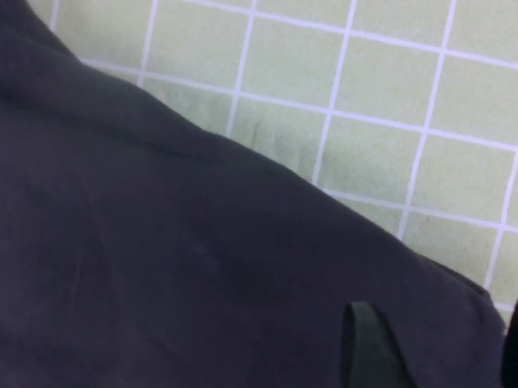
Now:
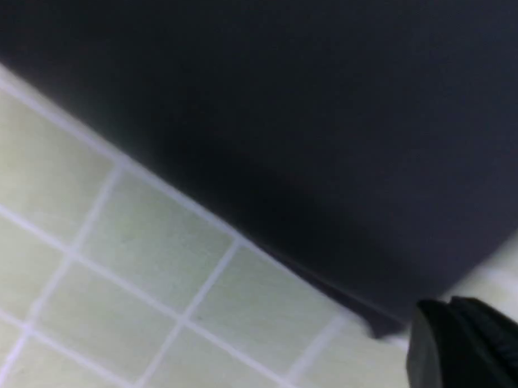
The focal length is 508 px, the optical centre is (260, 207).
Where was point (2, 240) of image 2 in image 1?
out of view
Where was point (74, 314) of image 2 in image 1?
out of view
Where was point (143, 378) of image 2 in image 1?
out of view
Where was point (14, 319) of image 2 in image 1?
out of view
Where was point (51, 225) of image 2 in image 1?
out of view
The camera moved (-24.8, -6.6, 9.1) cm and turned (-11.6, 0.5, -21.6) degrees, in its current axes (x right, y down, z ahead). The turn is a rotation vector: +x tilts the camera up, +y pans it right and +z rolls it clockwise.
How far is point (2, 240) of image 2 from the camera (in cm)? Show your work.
Same point in image 1: out of view, so can't triangulate
Depth ~ 18.7 cm
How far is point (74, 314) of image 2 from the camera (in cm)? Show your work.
Same point in image 1: out of view, so can't triangulate
Depth ~ 19.5 cm
